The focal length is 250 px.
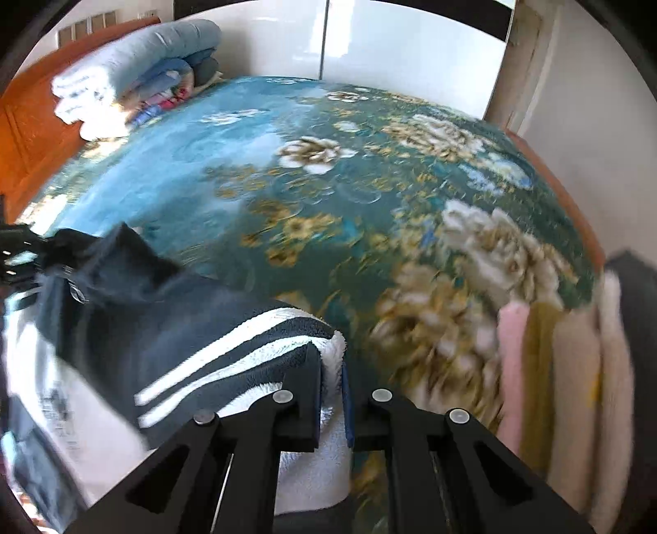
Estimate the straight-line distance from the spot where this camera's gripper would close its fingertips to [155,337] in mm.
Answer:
133

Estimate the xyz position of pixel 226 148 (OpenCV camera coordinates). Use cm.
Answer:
(-22.8, -30.4, 48.3)

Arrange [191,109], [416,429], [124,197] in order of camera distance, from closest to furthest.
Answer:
[416,429] < [124,197] < [191,109]

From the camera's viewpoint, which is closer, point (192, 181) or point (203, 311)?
point (203, 311)

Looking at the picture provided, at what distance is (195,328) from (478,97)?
66.31 inches

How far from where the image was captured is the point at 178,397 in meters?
0.127

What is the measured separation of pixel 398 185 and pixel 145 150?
68.8 cm

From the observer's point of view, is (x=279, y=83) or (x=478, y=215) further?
(x=279, y=83)

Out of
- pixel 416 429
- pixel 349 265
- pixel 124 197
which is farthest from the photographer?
pixel 124 197

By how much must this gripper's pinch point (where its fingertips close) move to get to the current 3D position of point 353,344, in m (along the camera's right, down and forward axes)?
(0.025, 0.026, 0.123)

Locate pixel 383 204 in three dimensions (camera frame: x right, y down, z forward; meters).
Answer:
(0.089, -0.125, 0.384)

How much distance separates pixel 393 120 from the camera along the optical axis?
0.635 meters

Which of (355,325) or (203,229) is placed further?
(203,229)

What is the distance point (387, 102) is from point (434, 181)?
0.596 meters

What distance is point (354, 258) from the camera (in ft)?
1.039

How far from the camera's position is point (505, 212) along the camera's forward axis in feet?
1.361

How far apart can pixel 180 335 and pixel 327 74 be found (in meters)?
1.577

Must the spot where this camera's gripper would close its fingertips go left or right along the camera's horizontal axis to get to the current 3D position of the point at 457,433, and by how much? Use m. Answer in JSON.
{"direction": "right", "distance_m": 0.036}

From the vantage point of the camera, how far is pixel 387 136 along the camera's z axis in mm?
548

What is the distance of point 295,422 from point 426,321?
238 mm

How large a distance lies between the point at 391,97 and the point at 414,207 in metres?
0.794

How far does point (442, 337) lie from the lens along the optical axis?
0.851ft

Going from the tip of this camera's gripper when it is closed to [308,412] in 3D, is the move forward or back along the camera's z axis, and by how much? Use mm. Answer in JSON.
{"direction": "back", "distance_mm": 58}

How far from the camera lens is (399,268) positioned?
0.312 m

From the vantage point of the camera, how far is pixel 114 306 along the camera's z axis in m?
0.175

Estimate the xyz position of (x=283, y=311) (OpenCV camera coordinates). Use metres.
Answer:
(-0.024, 0.016, 0.136)

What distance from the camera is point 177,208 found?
36.7 cm
